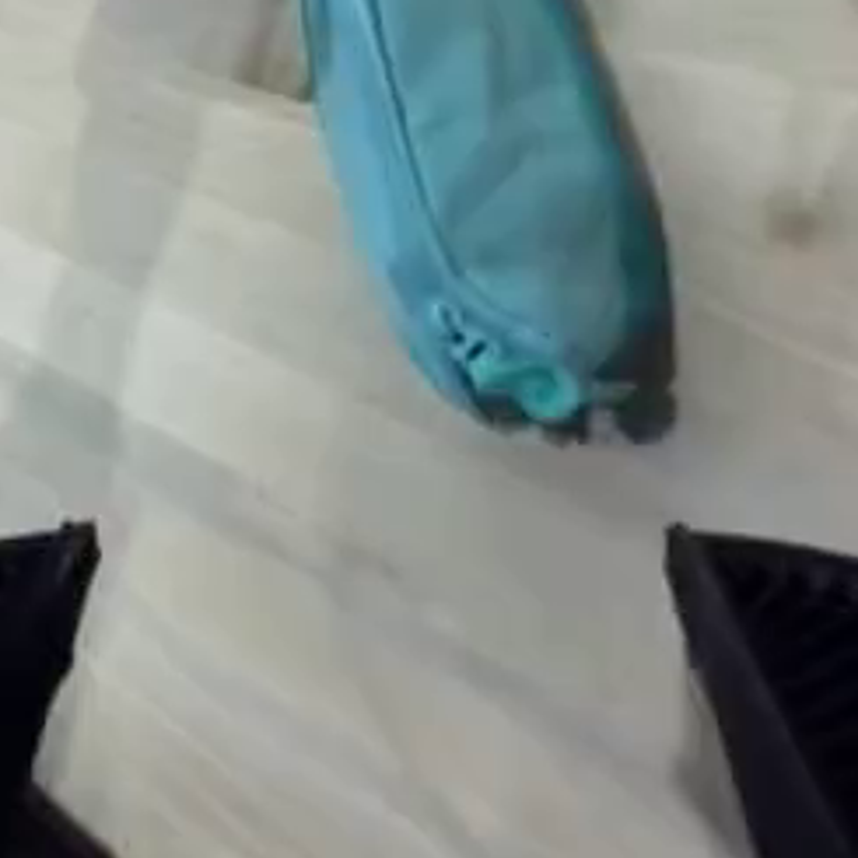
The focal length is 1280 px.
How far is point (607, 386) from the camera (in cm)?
35.3
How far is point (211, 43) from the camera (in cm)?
51.4
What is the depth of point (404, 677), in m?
0.42
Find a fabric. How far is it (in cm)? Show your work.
Location: (481, 159)
Edge pixels: (329, 155), (594, 53)
Span in pixels = √((594 − 329)² + (155 − 53)²) = 284 px
True span ≈ 8.2 cm
Depth = focal length × true span / span in pixels = 1280 × 8.2 / 284 = 37.0 cm
